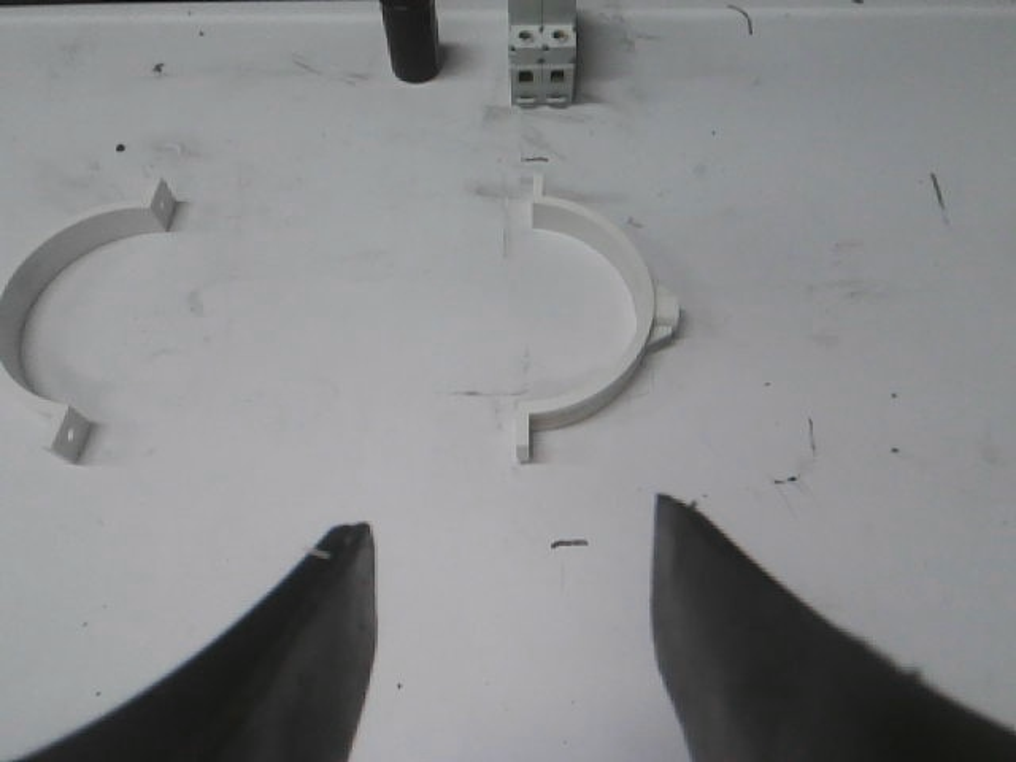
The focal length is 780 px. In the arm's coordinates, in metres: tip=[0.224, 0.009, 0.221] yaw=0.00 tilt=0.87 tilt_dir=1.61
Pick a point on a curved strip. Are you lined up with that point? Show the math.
Curved strip: pixel (100, 229)
Spot straight below the gripper: (549, 716)
Offset right in the image ≈ -0.219 m
Offset up in the image ≈ 0.231 m
Image right, in the arm's axes = (cos(yaw), sin(yaw)) = (cos(0.00), sin(0.00)) = (1.000, 0.000)
Image up, in the arm's axes = (-sin(yaw), cos(yaw)) = (0.000, 1.000)
Move = offset right × image right + offset up × image up = -0.219 × (1.000, 0.000) + 0.231 × (0.000, 1.000) = (-0.219, 0.231) m
Target = tip + move = (0.224, 0.009) + (-0.219, 0.231) = (0.005, 0.240) m
Distance to move = √((-0.219)² + 0.231²) = 0.318 m
Lined up (within 0.02 m)? 0.318 ≥ 0.02, so no
